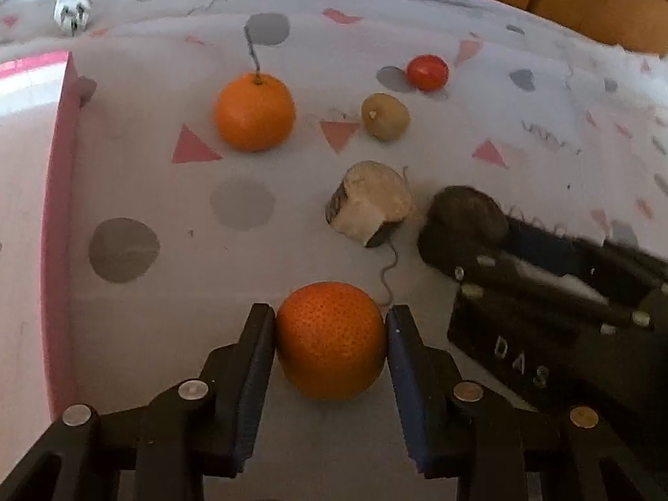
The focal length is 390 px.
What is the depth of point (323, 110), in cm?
23.1
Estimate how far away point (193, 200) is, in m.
0.166
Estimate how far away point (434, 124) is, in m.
0.251
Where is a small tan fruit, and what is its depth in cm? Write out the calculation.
Position in the image: (387, 117)
Opposite edges: (363, 102), (405, 131)
Size in the image = sqrt((405 - 363)**2 + (131 - 102)**2) = 51 px
Physical size ~ 2.9 cm
Depth = focal length * physical size / size in the image = 390 * 2.9 / 51 = 22.2 cm
